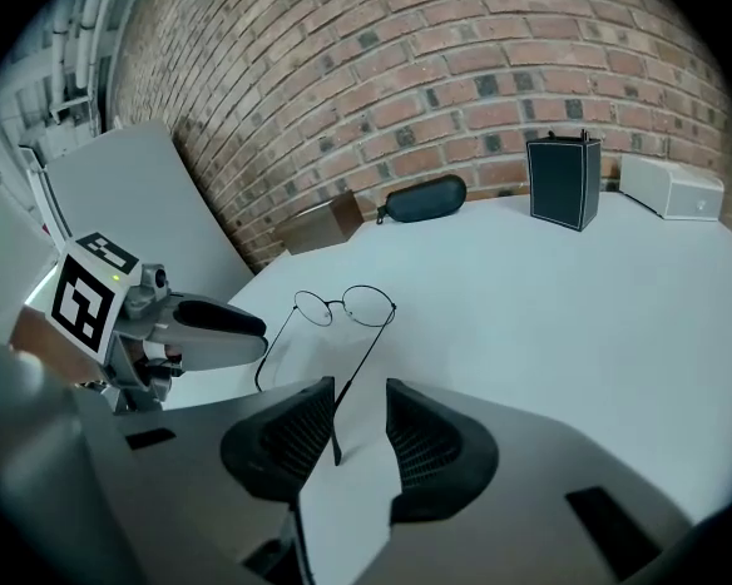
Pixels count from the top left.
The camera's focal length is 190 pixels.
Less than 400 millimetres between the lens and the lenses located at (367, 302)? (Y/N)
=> Y.
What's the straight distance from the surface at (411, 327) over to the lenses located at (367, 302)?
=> 73 millimetres.
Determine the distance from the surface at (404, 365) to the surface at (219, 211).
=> 962 millimetres.
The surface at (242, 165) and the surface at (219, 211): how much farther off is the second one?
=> 185 millimetres.
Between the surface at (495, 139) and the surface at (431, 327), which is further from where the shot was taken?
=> The surface at (495, 139).
